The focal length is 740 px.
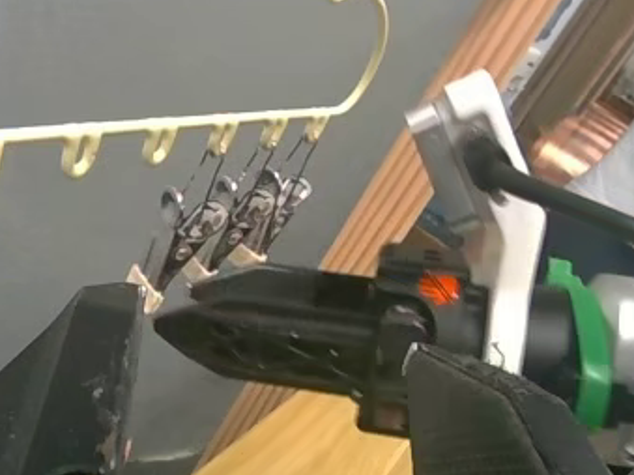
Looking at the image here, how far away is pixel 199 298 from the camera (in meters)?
0.224

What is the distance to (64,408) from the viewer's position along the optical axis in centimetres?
6.6

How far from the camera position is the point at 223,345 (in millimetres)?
224

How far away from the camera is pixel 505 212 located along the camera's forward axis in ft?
0.697

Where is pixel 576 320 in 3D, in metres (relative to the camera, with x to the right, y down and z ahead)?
(0.080, 0.026, 0.238)

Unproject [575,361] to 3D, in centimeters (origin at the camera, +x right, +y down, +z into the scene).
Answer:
(7.8, 3.8, 23.2)

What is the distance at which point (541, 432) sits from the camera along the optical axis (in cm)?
7.6

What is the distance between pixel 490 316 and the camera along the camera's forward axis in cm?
21.8

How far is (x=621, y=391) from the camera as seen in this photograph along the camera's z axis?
231mm

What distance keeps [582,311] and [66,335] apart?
0.198 m

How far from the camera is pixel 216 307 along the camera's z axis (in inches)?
8.74

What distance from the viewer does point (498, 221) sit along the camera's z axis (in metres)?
0.212

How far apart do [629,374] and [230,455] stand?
0.880ft

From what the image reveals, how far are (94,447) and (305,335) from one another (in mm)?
157

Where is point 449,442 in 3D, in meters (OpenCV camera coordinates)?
(0.016, 0.025, 0.090)
